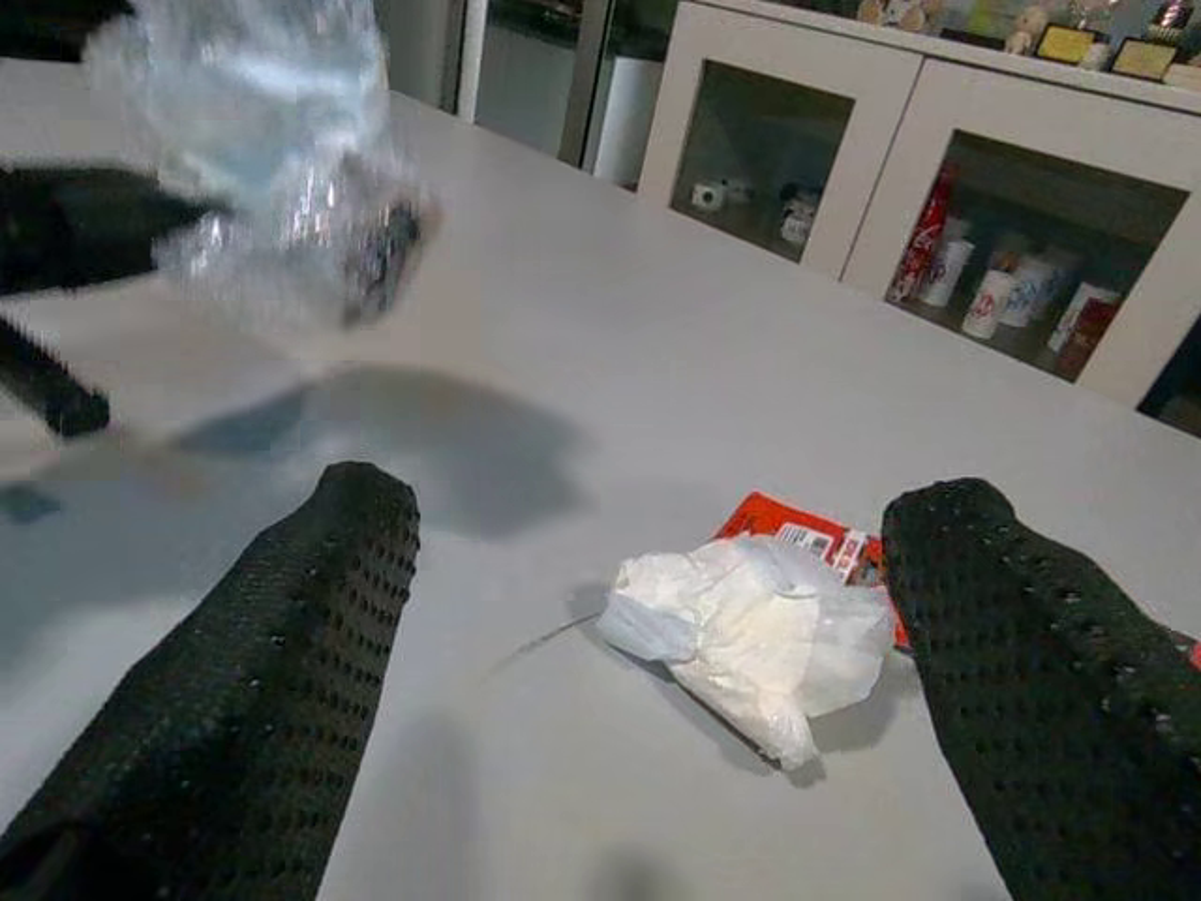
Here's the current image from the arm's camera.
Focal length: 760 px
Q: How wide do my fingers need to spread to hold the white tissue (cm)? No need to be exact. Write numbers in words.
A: six centimetres
